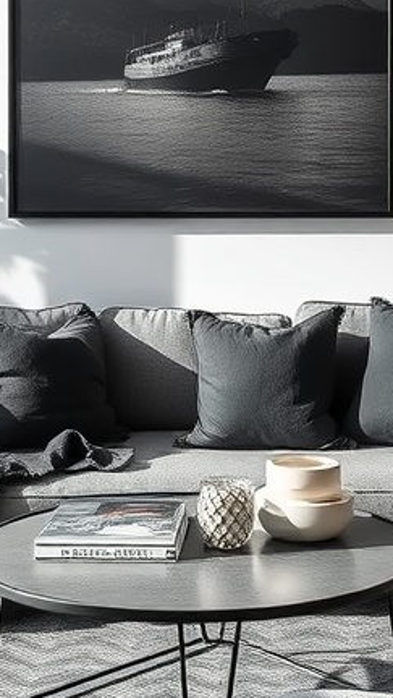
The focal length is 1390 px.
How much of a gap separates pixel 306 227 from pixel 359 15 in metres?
0.69

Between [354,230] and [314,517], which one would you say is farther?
[354,230]

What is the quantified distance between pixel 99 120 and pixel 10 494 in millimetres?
1362

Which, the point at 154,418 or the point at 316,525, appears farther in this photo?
the point at 154,418

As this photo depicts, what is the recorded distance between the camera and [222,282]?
14.6 feet

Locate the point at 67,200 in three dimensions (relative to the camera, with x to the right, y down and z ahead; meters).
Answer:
(-0.41, -0.47, 4.40)

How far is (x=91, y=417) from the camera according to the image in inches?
153

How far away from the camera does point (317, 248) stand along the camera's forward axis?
175 inches

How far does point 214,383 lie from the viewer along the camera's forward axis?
3.94m

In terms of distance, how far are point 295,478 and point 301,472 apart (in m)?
0.02

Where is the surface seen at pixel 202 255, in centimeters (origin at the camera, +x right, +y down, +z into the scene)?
(2, -30, 445)

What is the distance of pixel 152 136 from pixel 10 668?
69.6 inches

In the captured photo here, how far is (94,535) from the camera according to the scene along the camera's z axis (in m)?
2.66

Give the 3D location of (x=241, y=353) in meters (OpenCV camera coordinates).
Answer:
(0.13, 0.01, 3.93)

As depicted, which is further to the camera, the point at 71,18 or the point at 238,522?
the point at 71,18

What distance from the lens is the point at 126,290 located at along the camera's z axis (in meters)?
4.46

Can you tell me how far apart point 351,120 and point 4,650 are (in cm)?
194

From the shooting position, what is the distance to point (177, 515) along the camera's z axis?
2809mm

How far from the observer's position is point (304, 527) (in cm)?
275

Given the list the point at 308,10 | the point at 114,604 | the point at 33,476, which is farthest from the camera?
the point at 308,10

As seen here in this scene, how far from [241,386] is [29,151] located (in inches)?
43.4

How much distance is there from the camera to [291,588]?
247 cm

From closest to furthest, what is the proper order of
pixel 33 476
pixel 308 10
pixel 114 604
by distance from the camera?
pixel 114 604, pixel 33 476, pixel 308 10
